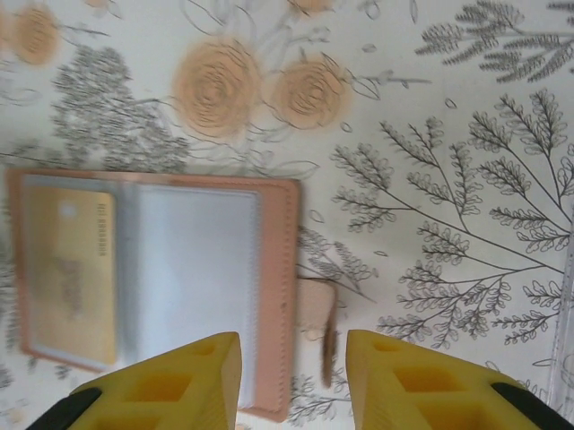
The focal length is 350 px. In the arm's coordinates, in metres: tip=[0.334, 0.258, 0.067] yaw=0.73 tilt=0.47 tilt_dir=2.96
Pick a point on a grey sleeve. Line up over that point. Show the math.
Grey sleeve: pixel (193, 278)
Going straight down, the gripper lands at: (331, 292)
Gap right in the picture ≈ -0.064 m
Gap up in the picture ≈ 0.002 m
Picture right, in the arm's axes = (cos(yaw), sin(yaw)) = (cos(0.73), sin(0.73)) = (0.745, 0.667)
Picture up, in the arm's axes = (-sin(yaw), cos(yaw)) = (-0.667, 0.745)
Move = gap right * picture right + gap up * picture up = -0.064 * (0.745, 0.667) + 0.002 * (-0.667, 0.745) = (-0.049, -0.041) m
Goal = tip + move = (0.334, 0.258) + (-0.049, -0.041) = (0.285, 0.217) m
Distance to move = sqrt((-0.049)^2 + (-0.041)^2) = 0.064 m
Lined up before the move (within 0.02 m)? 0.064 >= 0.02, so no
